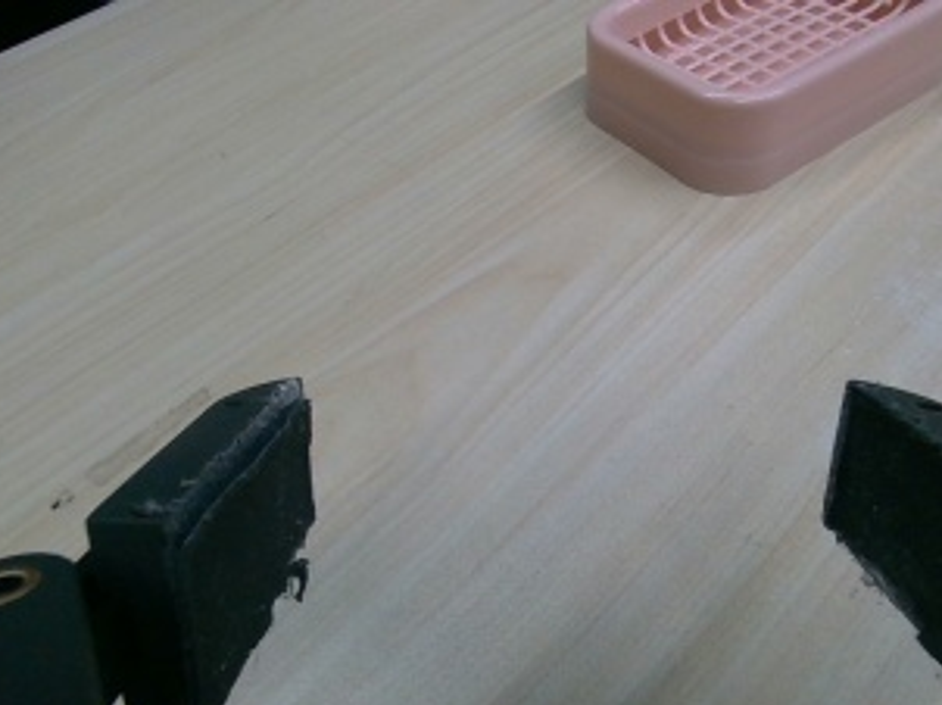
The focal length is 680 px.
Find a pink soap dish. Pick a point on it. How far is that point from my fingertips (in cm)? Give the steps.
Where the fingertips would meet: pixel (569, 419), depth: about 11.4 cm
Pink soap dish: pixel (806, 76), depth: about 20.5 cm
Ahead = object depth - fingertip depth = 20.5 - 11.4 = 9.1 cm
Right of the fingertips: about 8.0 cm
Down from the fingertips: about -9.8 cm
Straight-line distance = sqrt(ahead^2 + right^2 + down^2) = sqrt(9.1^2 + 8.0^2 + (-9.8)^2) = 15.6 cm
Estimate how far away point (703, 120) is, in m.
0.214
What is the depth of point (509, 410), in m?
0.189
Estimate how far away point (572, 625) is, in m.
0.154
